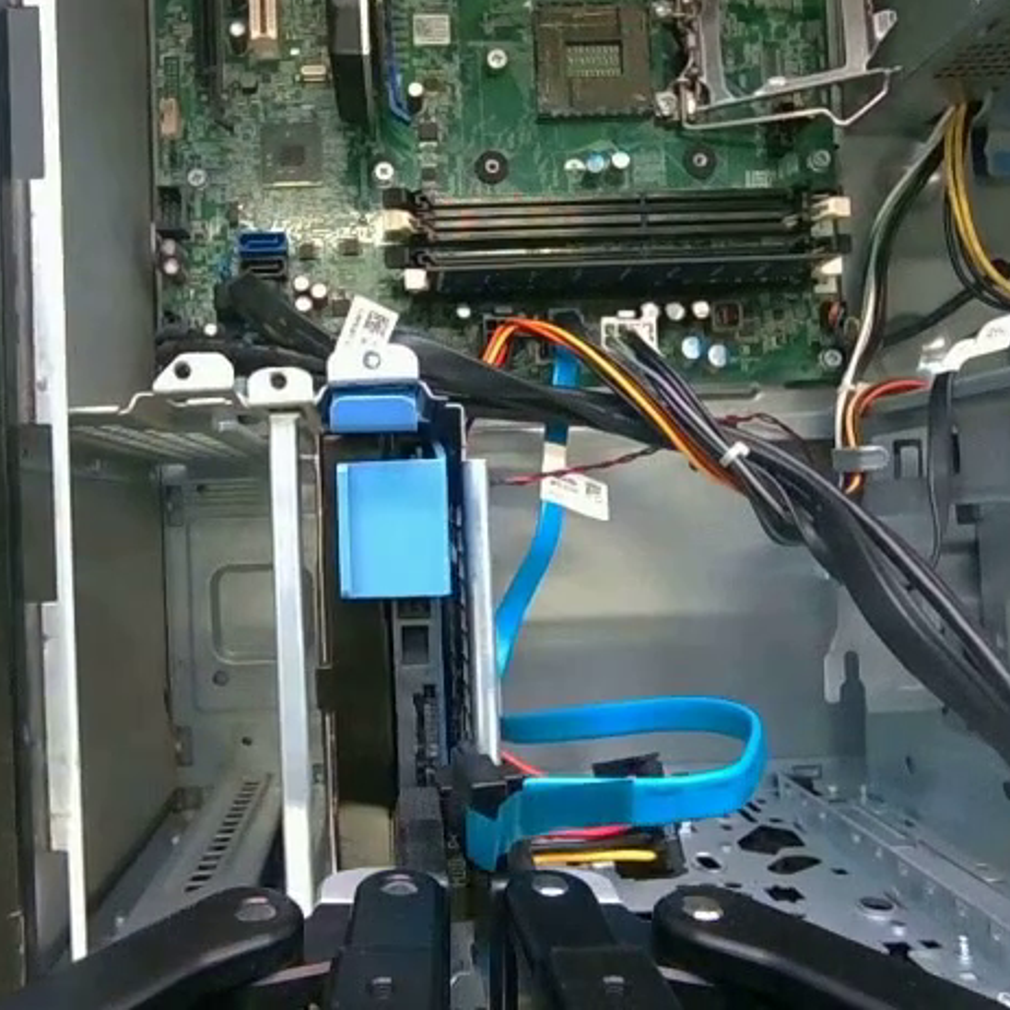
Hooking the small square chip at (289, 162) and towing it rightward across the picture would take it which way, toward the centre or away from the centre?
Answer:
Toward the centre
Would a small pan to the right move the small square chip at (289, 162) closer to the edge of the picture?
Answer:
Yes
